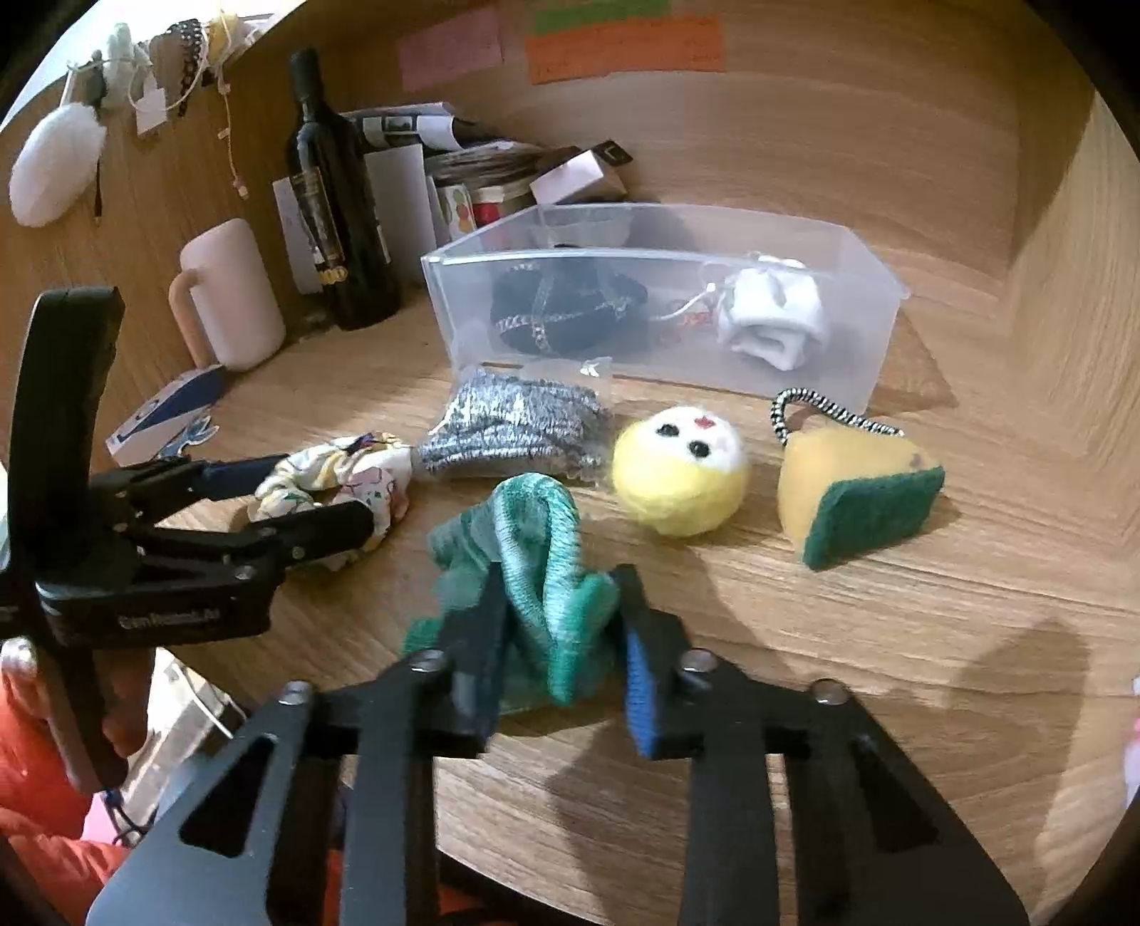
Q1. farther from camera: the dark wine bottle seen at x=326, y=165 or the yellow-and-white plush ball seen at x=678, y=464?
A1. dark wine bottle

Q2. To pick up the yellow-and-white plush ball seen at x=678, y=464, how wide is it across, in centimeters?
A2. 4.4

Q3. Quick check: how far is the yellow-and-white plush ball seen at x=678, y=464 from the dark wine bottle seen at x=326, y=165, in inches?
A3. 14.5

